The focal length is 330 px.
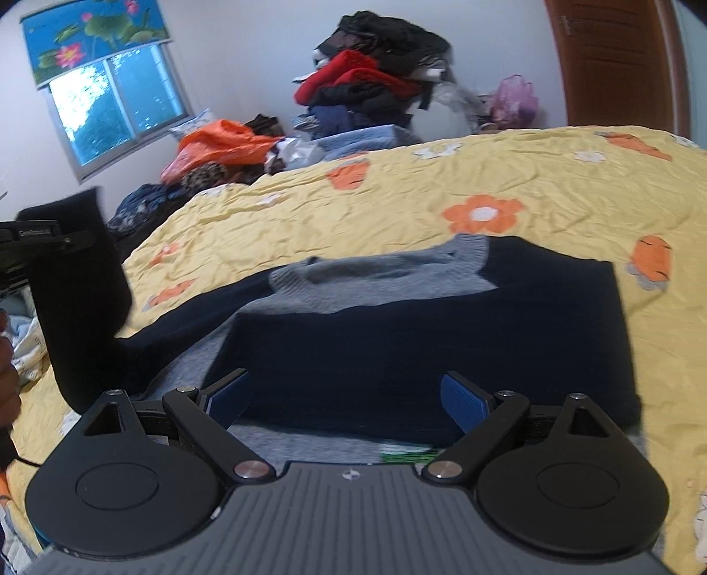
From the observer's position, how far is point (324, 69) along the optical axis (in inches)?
59.71

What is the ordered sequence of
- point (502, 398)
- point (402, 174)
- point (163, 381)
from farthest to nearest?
point (402, 174) → point (163, 381) → point (502, 398)

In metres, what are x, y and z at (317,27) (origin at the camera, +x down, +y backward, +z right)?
(-1.979, -1.831, -0.234)

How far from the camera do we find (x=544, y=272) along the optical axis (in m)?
0.237

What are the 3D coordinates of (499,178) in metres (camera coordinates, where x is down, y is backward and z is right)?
(-0.170, -0.420, 0.218)

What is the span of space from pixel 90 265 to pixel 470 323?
0.305 metres

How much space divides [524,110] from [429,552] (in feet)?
7.090

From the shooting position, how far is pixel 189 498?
0.044 meters

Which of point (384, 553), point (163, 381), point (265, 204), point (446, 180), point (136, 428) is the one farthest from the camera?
point (265, 204)

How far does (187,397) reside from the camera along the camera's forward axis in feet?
0.273

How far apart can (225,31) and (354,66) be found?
164.1 centimetres

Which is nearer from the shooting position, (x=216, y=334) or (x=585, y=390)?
(x=585, y=390)

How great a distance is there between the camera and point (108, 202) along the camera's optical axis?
1730 mm

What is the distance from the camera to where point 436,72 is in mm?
1551

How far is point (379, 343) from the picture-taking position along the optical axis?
0.216 m

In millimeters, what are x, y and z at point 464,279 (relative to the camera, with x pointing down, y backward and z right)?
(-13, -266, 97)

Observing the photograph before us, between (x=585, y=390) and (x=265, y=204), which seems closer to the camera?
(x=585, y=390)

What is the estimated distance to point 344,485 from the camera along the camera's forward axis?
0.052 m

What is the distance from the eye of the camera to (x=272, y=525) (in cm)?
4.1

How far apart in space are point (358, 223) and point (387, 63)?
1635 mm

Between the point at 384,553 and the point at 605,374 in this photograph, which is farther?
the point at 605,374

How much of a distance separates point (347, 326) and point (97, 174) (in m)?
2.352

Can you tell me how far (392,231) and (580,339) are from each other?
0.253 metres
